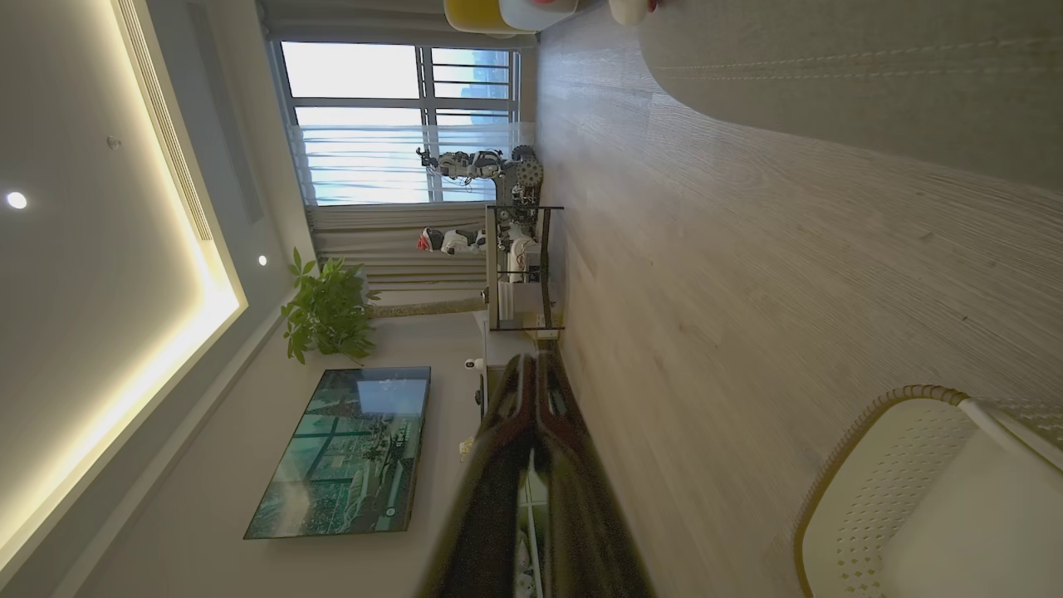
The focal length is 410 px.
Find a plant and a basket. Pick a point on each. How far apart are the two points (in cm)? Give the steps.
Plant: pixel (328, 311), depth ~ 344.3 cm
Basket: pixel (881, 490), depth ~ 39.0 cm
Gap across the image ~ 202.0 cm
Depth gap = 344.3 - 39.0 = 305.3 cm
Straight-line distance = sqrt(gap across the image**2 + depth gap**2) = sqrt(202.0**2 + 305.3**2) = 366.1 cm
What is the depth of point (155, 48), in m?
2.564
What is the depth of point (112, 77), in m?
2.453
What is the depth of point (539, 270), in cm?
295.8
